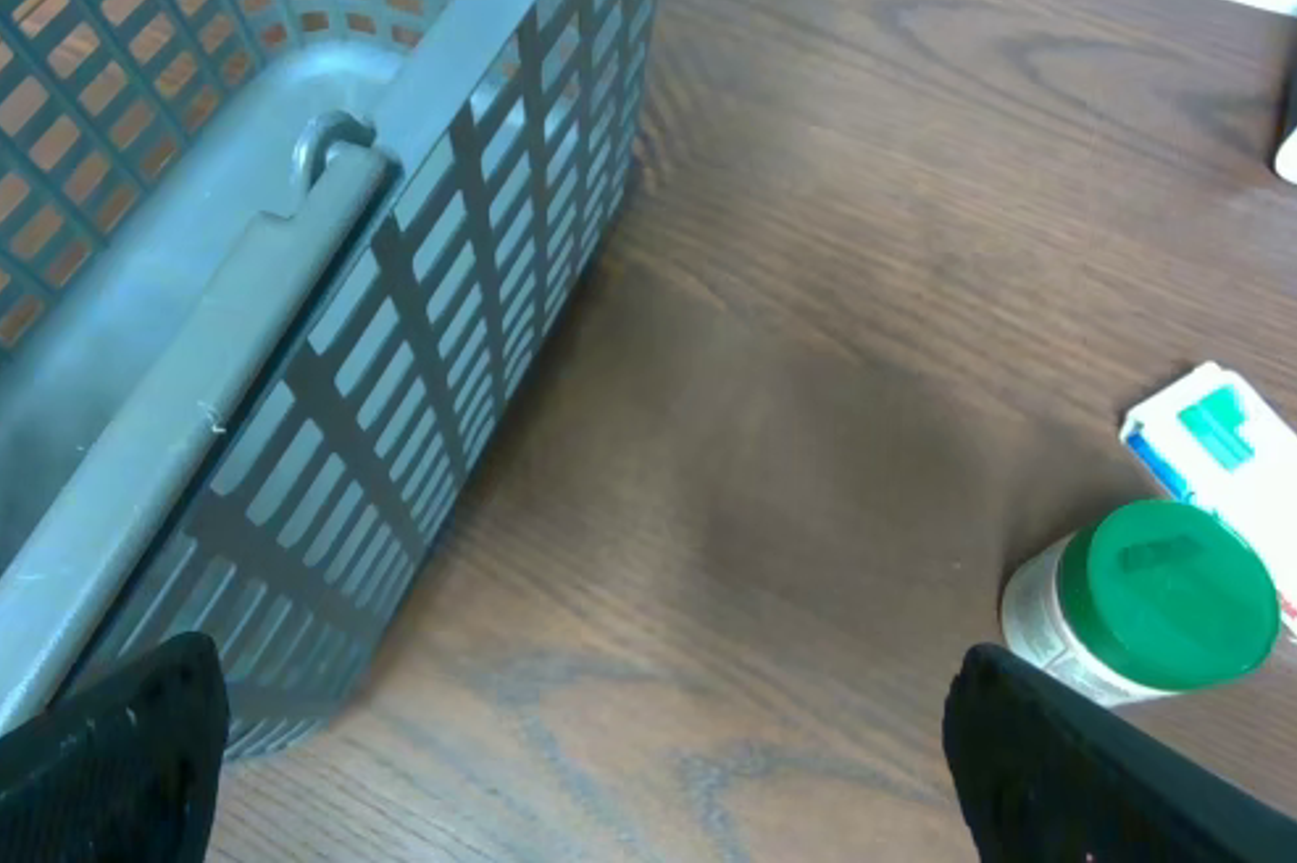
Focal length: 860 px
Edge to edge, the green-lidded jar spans 2.6 in.
